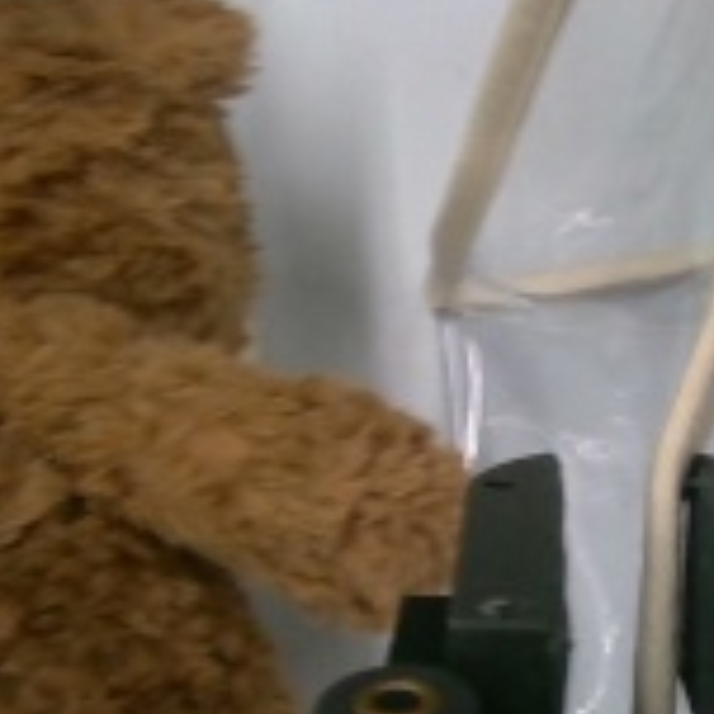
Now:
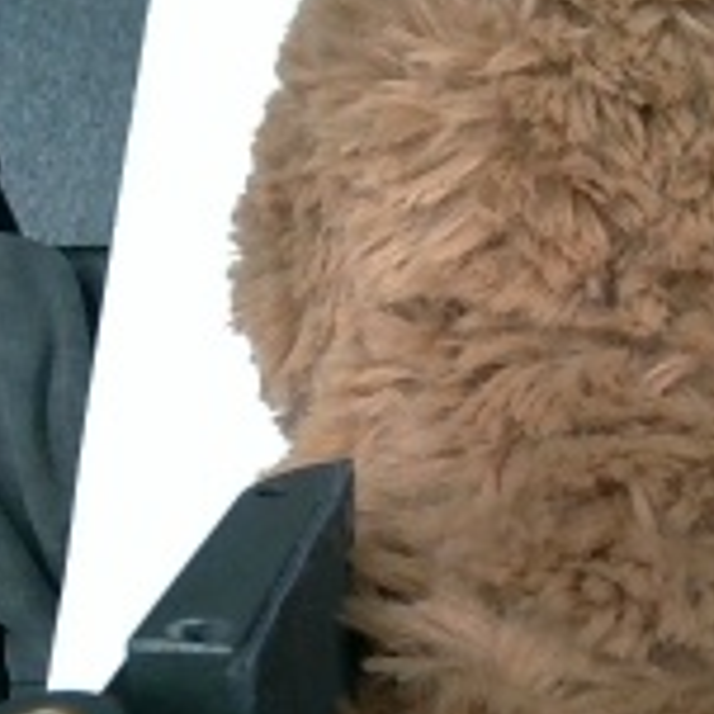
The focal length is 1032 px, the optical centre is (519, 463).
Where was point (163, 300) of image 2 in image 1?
out of view
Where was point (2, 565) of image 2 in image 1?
out of view
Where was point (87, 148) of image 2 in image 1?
out of view
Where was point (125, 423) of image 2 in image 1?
out of view
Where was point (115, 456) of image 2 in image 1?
out of view
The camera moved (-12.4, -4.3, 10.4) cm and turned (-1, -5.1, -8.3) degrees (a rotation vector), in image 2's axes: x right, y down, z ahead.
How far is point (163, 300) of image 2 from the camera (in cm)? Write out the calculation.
Match in image 1: out of view, so can't triangulate
Estimated depth ~ 24.0 cm
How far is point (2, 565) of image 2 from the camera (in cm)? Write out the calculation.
Match in image 1: out of view, so can't triangulate
Estimated depth ~ 31.2 cm
